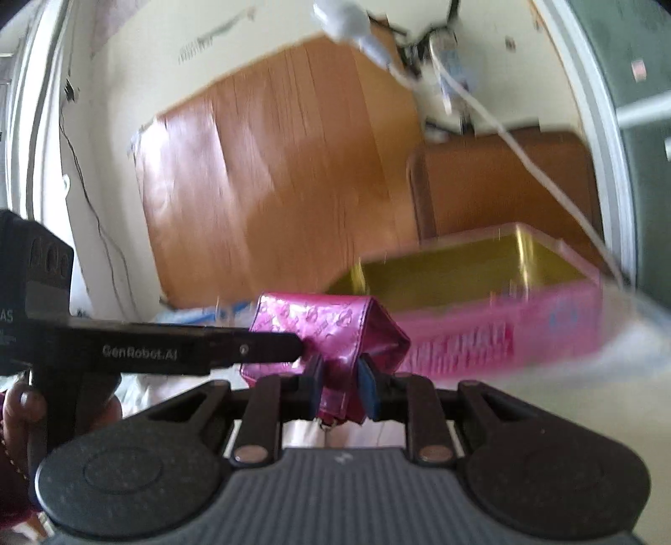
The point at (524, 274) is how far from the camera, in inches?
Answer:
About 17.8 in.
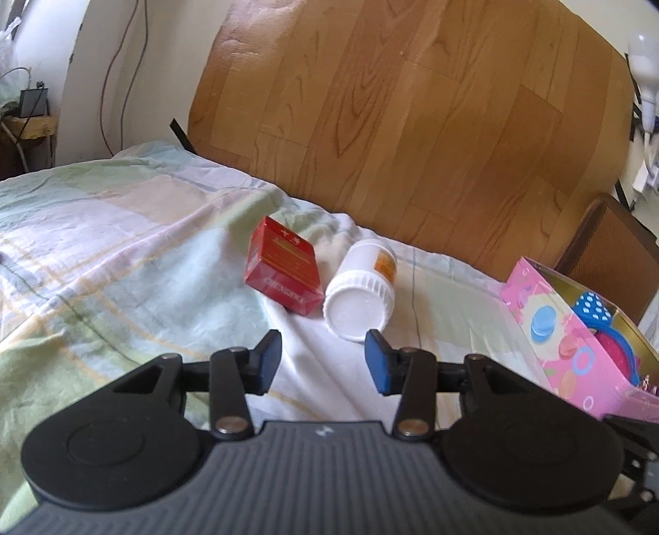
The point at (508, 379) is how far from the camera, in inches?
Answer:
About 2.9 in.
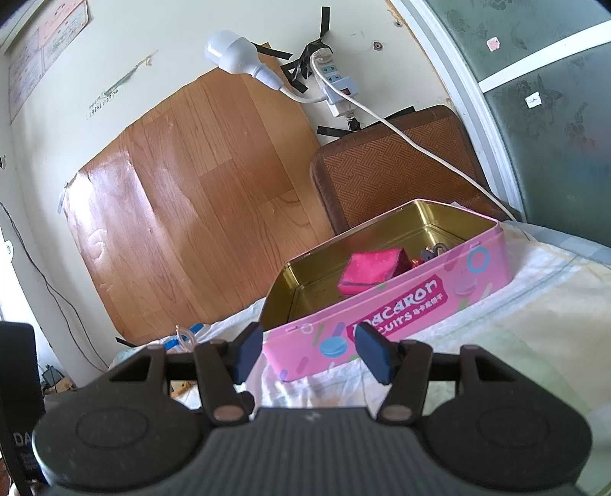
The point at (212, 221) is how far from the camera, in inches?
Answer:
About 23.5 in.
